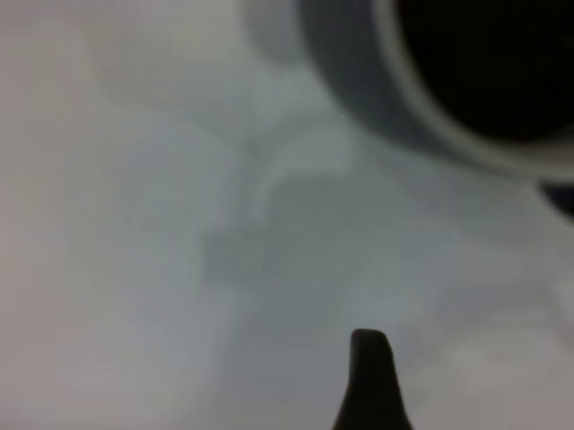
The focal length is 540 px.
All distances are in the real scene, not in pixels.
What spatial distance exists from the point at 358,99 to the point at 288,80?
26 mm

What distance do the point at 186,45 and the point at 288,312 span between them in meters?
0.109

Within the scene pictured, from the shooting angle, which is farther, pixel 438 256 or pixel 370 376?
pixel 438 256

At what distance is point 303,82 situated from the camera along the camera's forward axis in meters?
0.193

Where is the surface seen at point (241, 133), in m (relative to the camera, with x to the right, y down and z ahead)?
(-0.015, -0.031, 0.197)

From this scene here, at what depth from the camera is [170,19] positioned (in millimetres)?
183

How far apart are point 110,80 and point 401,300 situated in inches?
5.48

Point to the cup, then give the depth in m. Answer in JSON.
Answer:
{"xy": [359, 81], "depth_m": 0.193}

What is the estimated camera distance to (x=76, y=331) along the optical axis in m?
0.214

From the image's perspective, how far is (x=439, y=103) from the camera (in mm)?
196

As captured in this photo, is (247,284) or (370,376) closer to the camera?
(370,376)

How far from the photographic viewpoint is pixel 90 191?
198mm

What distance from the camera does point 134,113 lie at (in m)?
0.191

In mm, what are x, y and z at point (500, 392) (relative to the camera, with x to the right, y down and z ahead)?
(96, 77, 243)

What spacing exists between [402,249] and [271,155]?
65 mm

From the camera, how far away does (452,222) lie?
0.215 meters

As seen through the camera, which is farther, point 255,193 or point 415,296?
point 415,296

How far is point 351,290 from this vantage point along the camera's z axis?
220 mm
